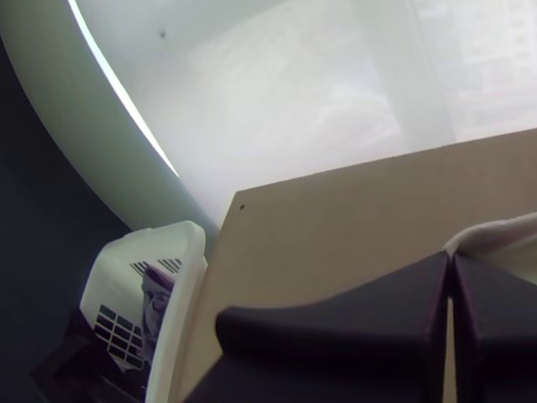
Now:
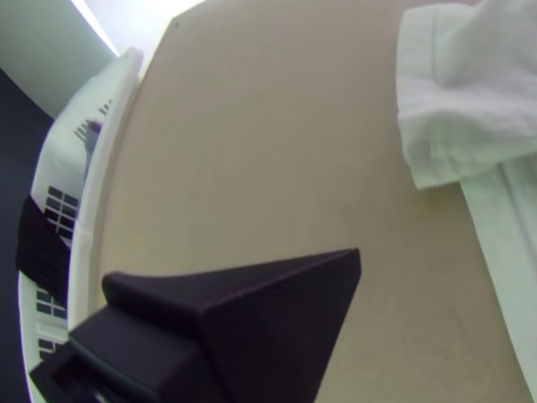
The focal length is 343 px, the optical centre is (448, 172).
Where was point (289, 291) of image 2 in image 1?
on the gripper
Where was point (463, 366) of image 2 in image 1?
out of view
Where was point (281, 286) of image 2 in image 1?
on the gripper
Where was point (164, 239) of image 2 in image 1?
out of view
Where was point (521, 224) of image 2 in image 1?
out of view
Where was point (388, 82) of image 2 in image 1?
hidden
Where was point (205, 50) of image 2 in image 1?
[281, 269]
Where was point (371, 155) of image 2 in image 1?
out of view
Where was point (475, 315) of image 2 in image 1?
out of view
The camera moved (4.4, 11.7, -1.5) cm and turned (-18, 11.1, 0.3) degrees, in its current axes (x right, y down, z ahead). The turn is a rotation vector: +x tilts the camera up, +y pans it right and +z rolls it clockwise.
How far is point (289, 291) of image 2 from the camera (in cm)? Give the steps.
Same point in image 1: it moves with the camera, so can't triangulate
Depth ≈ 6.7 cm
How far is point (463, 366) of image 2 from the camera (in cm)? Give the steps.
Same point in image 1: out of view, so can't triangulate
Depth ≈ 13.3 cm
